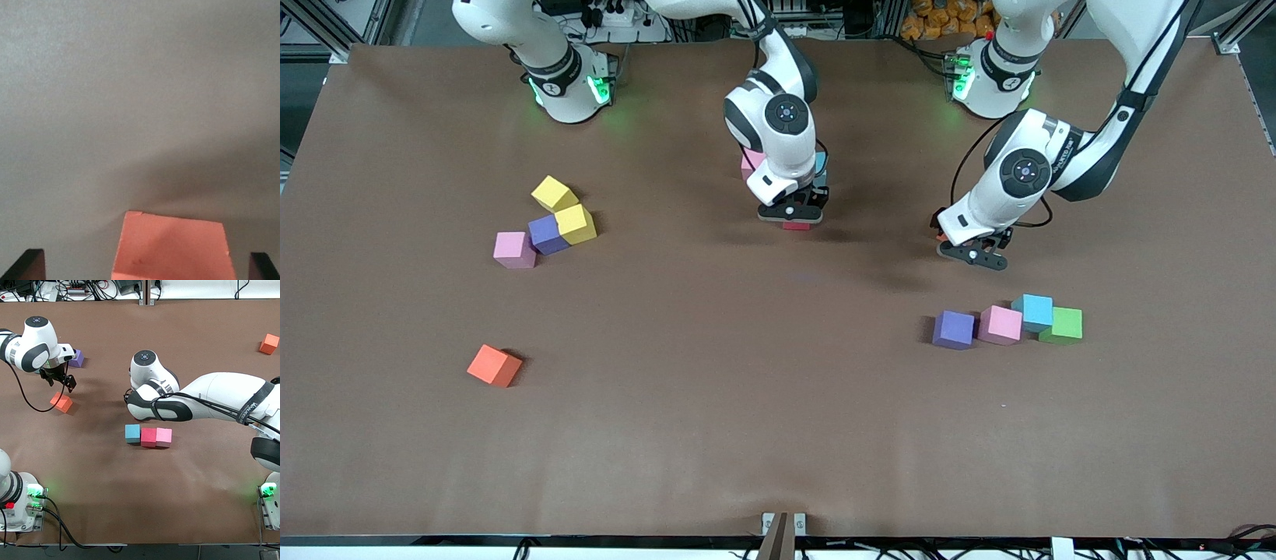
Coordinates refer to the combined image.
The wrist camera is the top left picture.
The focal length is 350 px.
Prompt: Depth of the point at (x=81, y=22) from the viewer in metres? Format: JSON
Response: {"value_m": 0.190}

Prompt: How much more remote from the camera is the point at (x=242, y=243) than the point at (x=216, y=71) in metres? Format: JSON
Response: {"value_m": 0.031}

Prompt: So how far away from us is the point at (x=177, y=158) in this picture in metres? Format: JSON
Response: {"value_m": 0.208}

